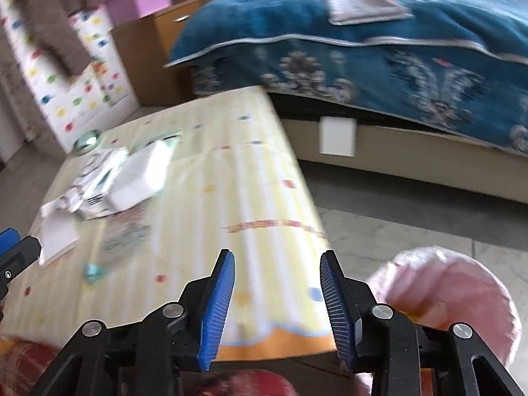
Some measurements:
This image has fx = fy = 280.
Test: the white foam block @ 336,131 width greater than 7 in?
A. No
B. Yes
A. No

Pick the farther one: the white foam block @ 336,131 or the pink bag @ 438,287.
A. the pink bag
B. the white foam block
B. the white foam block

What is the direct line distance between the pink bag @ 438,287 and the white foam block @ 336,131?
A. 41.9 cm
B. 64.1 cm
A. 41.9 cm

